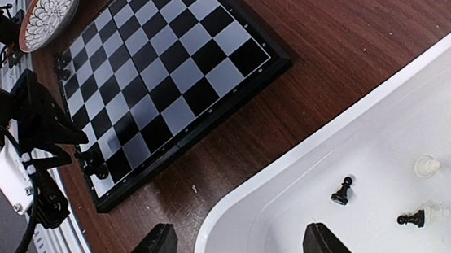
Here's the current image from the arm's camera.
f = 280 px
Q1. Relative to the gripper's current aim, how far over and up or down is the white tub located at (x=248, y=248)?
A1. right: 0.9 centimetres, down: 12.1 centimetres

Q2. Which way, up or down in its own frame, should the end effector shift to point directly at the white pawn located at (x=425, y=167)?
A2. down

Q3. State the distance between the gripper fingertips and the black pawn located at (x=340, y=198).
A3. 15.0 centimetres

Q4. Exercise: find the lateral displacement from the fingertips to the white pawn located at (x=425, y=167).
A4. right: 16.5 centimetres

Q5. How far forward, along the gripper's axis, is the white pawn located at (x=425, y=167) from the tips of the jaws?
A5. 9.3 centimetres

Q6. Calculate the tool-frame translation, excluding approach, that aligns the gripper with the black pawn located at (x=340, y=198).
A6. right: 8.6 centimetres, down: 7.9 centimetres

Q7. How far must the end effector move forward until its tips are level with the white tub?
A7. 7.8 centimetres

